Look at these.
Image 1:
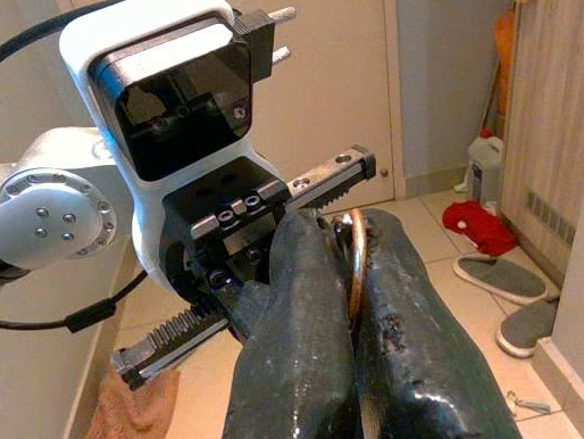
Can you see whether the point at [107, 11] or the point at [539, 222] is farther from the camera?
the point at [539, 222]
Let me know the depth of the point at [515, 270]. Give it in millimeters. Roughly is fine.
1227 mm
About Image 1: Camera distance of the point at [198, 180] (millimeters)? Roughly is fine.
162 mm
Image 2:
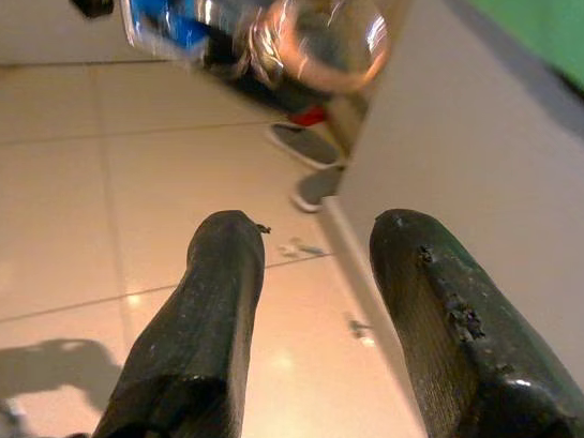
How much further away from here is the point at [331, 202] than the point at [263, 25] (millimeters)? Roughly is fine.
979 mm
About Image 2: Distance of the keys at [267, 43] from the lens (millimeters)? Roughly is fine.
94 mm
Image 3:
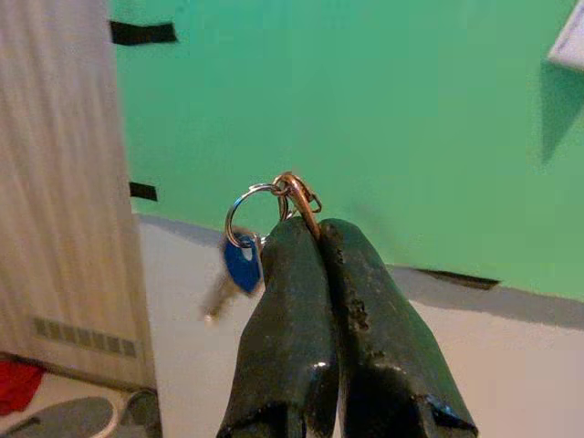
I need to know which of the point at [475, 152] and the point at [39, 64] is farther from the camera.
the point at [39, 64]
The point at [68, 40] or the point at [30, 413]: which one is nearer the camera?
the point at [68, 40]
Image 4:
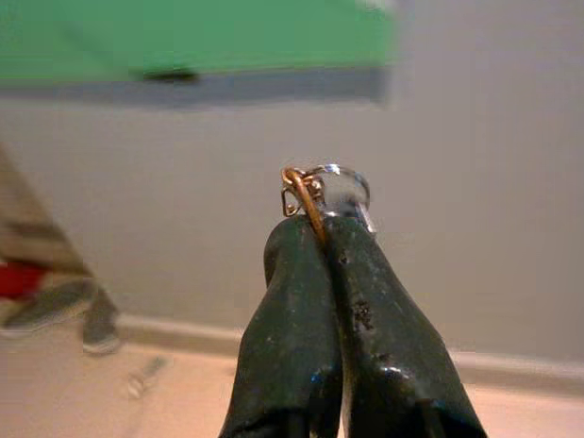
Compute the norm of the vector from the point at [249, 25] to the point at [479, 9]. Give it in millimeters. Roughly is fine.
223 mm
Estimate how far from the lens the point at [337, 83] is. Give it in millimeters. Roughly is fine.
418 mm
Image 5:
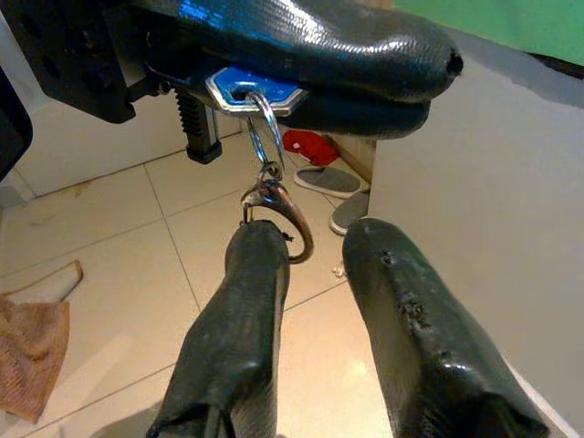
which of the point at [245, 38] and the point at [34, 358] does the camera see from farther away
the point at [34, 358]
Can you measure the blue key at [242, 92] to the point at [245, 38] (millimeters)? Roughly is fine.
13 mm
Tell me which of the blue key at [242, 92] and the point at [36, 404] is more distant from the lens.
the point at [36, 404]
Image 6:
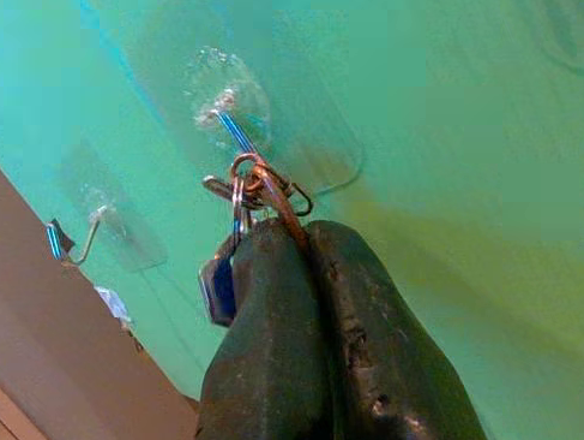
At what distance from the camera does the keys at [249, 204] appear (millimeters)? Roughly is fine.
109 mm
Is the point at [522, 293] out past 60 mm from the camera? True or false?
true
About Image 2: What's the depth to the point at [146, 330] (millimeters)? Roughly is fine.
64 mm
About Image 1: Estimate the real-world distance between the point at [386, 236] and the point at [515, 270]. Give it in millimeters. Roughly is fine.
1292 mm
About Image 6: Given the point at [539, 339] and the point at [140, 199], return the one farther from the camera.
the point at [140, 199]
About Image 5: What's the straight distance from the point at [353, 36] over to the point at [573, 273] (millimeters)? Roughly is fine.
641 mm
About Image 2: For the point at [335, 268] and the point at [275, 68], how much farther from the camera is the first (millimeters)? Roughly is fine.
962 mm
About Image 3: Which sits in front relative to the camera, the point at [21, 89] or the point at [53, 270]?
the point at [21, 89]
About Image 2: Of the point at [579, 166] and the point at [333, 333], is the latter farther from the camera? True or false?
true
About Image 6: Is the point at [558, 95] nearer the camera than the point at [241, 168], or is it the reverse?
the point at [558, 95]
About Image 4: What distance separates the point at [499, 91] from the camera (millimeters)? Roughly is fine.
404 mm
